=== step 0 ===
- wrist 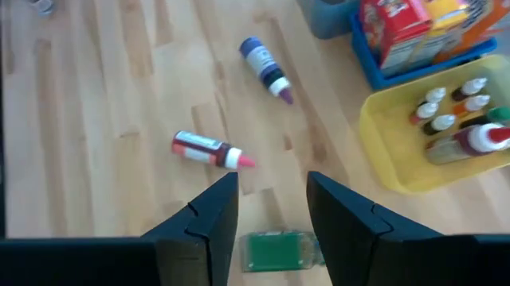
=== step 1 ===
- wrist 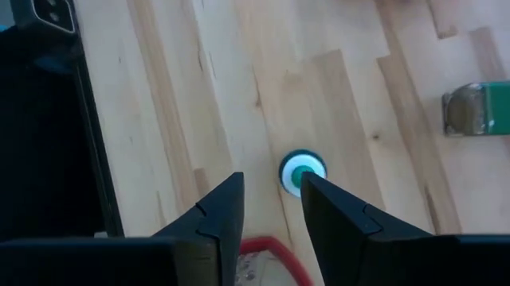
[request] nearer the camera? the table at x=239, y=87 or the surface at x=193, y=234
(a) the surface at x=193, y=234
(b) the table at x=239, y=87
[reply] a
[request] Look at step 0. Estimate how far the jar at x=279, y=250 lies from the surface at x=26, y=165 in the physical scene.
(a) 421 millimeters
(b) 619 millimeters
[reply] a
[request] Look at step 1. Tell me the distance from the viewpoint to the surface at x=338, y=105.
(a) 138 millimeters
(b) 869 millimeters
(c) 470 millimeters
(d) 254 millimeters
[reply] d
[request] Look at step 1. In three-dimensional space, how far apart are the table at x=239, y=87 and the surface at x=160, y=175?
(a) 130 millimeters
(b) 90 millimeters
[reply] a
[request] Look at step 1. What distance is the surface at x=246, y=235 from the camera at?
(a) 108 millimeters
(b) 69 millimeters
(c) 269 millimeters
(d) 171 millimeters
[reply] c
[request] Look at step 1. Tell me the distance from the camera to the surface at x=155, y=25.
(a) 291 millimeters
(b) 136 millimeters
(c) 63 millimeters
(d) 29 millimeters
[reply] a
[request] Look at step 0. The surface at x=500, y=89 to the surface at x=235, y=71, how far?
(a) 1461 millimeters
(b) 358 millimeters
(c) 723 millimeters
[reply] b
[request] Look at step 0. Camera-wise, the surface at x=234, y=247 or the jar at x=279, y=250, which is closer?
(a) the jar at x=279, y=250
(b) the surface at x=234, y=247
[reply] a
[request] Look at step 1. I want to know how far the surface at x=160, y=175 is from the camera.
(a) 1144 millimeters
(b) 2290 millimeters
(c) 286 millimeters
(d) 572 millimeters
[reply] c
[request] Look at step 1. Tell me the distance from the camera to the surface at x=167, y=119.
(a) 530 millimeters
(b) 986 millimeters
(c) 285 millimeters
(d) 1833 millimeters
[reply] c
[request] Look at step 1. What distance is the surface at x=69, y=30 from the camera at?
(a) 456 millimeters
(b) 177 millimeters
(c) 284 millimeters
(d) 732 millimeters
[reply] c
